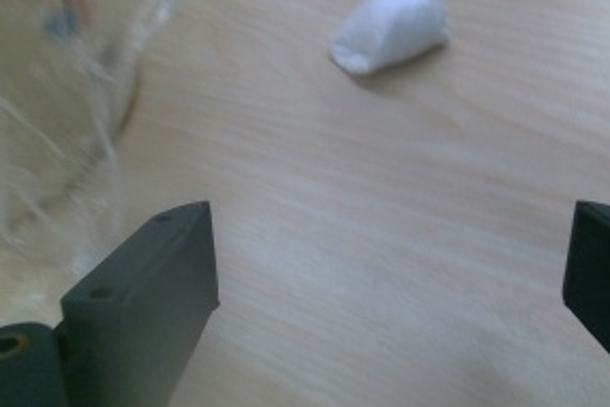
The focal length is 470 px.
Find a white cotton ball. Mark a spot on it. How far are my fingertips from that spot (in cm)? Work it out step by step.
Where the fingertips would meet: at (387, 223), depth ≈ 11.2 cm
White cotton ball: at (392, 28), depth ≈ 17.8 cm
Forward = object depth - fingertip depth = 17.8 - 11.2 = 6.6 cm
Right of the fingertips ≈ 0.7 cm
Down from the fingertips ≈ -7.1 cm
Total distance = √(forward² + right² + down²) = √(6.6² + 0.7² + (-7.1)²) = 9.7 cm
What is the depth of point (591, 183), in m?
0.16
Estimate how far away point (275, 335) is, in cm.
14.3
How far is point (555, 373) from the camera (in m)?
0.13
